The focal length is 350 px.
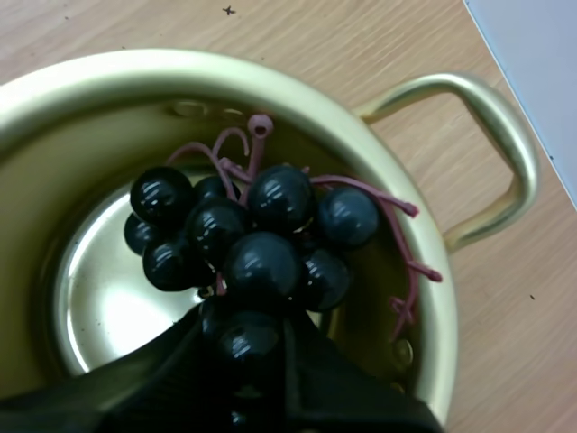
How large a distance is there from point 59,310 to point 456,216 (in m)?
0.198

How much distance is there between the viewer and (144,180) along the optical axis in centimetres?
10.5

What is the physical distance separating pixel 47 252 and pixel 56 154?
0.057 meters

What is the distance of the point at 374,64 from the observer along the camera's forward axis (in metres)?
0.181

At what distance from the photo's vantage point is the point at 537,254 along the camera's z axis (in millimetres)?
198

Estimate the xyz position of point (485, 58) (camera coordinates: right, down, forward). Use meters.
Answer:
(0.108, -0.090, 0.193)

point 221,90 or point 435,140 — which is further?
point 435,140

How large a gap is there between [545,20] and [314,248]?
0.210m

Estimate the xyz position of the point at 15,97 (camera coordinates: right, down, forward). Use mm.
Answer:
(-68, -30, 86)

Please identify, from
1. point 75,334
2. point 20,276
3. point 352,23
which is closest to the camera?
point 20,276

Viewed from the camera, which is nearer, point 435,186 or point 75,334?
point 75,334

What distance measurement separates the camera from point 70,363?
0.151 metres

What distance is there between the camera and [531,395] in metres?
0.196

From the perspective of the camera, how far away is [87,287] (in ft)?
0.504

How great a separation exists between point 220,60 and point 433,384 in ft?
0.365

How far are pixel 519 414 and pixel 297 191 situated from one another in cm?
19.8

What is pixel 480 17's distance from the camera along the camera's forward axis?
19.1 centimetres

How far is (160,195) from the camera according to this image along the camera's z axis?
105 millimetres

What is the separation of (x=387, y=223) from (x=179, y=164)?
9.1 centimetres

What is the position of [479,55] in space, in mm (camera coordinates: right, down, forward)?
(104, -91, 192)

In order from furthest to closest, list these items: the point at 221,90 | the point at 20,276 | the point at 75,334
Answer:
the point at 75,334
the point at 20,276
the point at 221,90

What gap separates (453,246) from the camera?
0.106 metres

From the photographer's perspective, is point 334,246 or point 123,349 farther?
point 123,349
